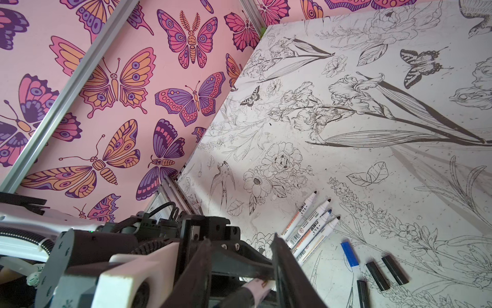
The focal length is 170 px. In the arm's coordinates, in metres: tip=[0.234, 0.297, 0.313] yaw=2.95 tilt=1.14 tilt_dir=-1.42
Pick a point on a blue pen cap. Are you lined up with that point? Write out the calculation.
Blue pen cap: pixel (346, 245)
Going straight down, the gripper lands at: (340, 259)
Gap right in the image ~ 0.016 m
Gap up in the image ~ 0.018 m
Image right, in the arm's axes = (cos(yaw), sin(yaw)) = (cos(2.95), sin(2.95)) = (-0.982, 0.190)
Image up, in the arm's axes = (-sin(yaw), cos(yaw)) = (-0.190, -0.982)
Move = gap right * image right + gap up * image up = 0.016 * (-0.982, 0.190) + 0.018 * (-0.190, -0.982) = (-0.019, -0.015) m
Goal = tip + move = (0.234, 0.297) + (-0.019, -0.015) = (0.215, 0.282) m
Distance to move = sqrt((-0.019)**2 + (-0.015)**2) = 0.024 m
Lined up (within 0.02 m)? 0.024 >= 0.02, so no
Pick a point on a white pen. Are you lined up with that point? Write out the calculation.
White pen: pixel (310, 200)
Going straight down, the gripper lands at: (340, 259)
Gap right in the image ~ -0.026 m
Gap up in the image ~ 0.098 m
Image right, in the arm's axes = (cos(yaw), sin(yaw)) = (cos(2.95), sin(2.95)) = (-0.982, 0.190)
Image up, in the arm's axes = (-sin(yaw), cos(yaw)) = (-0.190, -0.982)
Move = gap right * image right + gap up * image up = -0.026 * (-0.982, 0.190) + 0.098 * (-0.190, -0.982) = (0.007, -0.101) m
Goal = tip + move = (0.234, 0.297) + (0.007, -0.101) = (0.241, 0.196) m
Distance to move = sqrt(0.007**2 + (-0.101)**2) = 0.101 m
Lined up (within 0.02 m)? 0.101 >= 0.02, so no
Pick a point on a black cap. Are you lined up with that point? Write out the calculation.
Black cap: pixel (392, 265)
Going straight down, the gripper lands at: (340, 259)
Gap right in the image ~ 0.069 m
Gap up in the image ~ -0.010 m
Image right, in the arm's axes = (cos(yaw), sin(yaw)) = (cos(2.95), sin(2.95)) = (-0.982, 0.190)
Image up, in the arm's axes = (-sin(yaw), cos(yaw)) = (-0.190, -0.982)
Move = gap right * image right + gap up * image up = 0.069 * (-0.982, 0.190) + (-0.010) * (-0.190, -0.982) = (-0.066, 0.023) m
Goal = tip + move = (0.234, 0.297) + (-0.066, 0.023) = (0.168, 0.320) m
Distance to move = sqrt((-0.066)**2 + 0.023**2) = 0.070 m
Lined up (within 0.02 m)? 0.070 >= 0.02, so no
